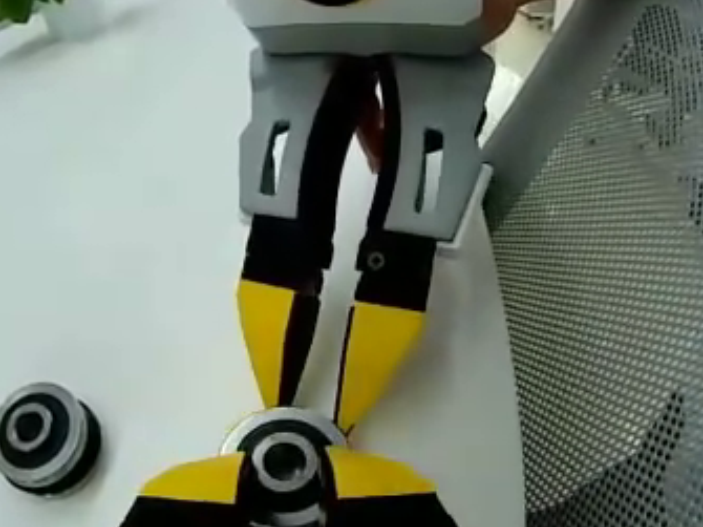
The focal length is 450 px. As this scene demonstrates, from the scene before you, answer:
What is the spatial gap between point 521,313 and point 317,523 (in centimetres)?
14.8

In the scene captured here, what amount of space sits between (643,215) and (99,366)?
0.250 m

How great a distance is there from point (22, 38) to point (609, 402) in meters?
1.130

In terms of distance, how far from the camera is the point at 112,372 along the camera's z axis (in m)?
0.159

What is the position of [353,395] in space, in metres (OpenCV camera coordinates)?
(0.001, 0.041, 0.135)

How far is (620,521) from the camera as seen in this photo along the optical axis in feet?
0.406

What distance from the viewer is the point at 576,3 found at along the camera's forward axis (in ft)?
0.720

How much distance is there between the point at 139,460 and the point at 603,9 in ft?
1.059

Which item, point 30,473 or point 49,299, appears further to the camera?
point 49,299

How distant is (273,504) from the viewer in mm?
114

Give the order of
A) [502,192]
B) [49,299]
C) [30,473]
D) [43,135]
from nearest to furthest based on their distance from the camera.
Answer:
[30,473] < [49,299] < [502,192] < [43,135]

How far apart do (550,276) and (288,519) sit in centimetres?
17.1

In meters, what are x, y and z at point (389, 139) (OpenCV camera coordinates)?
(0.012, -0.039, 0.137)

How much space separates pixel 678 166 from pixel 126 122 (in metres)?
0.381

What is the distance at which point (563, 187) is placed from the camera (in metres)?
0.232

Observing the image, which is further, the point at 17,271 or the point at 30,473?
the point at 17,271

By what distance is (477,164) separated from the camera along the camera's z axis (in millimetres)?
128

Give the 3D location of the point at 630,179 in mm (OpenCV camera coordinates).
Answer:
(139, -40, 186)

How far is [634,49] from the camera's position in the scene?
0.188 m

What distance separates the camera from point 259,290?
0.465 ft

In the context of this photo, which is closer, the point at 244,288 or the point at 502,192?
the point at 244,288

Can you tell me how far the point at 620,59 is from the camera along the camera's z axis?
0.654ft

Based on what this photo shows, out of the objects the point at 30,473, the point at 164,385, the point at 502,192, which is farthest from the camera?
the point at 502,192
